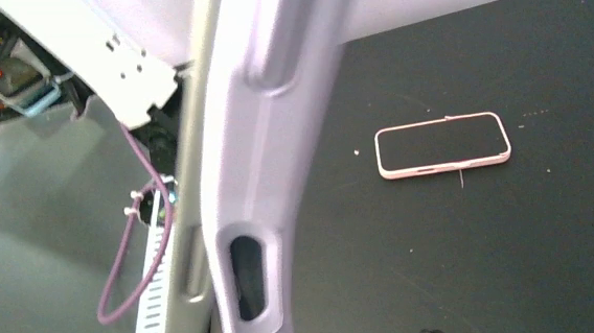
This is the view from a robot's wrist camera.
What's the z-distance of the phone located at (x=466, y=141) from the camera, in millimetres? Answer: roughly 483 millimetres
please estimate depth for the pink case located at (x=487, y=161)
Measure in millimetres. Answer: roughly 461 millimetres
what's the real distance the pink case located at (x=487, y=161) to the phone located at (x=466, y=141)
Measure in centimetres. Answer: roughly 3.8 centimetres
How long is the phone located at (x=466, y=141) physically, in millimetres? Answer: roughly 152 millimetres
